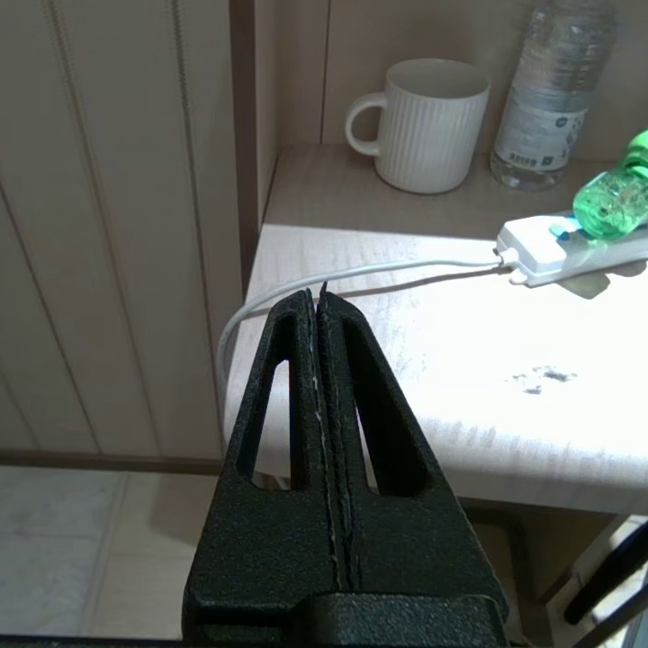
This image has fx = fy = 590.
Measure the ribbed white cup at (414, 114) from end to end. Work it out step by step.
True span ≈ 11.4 cm
Endpoints: (397, 186), (429, 59)
Span in pixels = √((429 − 397)² + (186 − 59)²) = 131 px
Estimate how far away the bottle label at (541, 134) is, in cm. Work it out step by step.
True span ≈ 6.1 cm
Endpoints: (501, 125), (574, 143)
Span in pixels = √((574 − 501)² + (143 − 125)²) = 75 px
Distance from the camera = focal length × true span / span in pixels = 590 × 6.1 / 75 = 48.0 cm
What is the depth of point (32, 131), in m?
0.615
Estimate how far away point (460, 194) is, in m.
0.519
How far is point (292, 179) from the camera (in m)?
0.537
